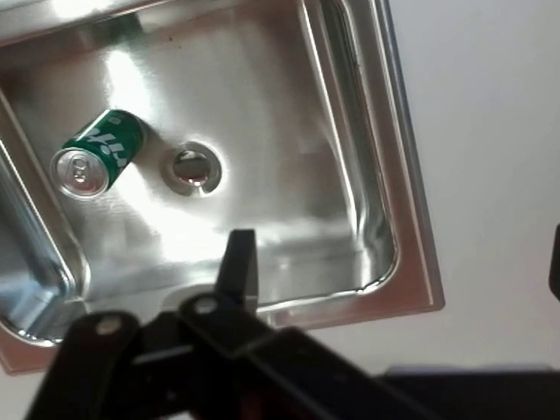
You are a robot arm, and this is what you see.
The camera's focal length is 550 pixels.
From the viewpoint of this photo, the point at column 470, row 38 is 411 millimetres away.
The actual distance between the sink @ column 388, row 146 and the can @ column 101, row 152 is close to 257 millimetres.
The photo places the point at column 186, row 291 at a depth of 632 millimetres.
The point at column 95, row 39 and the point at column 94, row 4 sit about 133 millimetres from each other.
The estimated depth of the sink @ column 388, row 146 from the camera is 457 millimetres.
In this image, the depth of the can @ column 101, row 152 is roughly 505 millimetres.
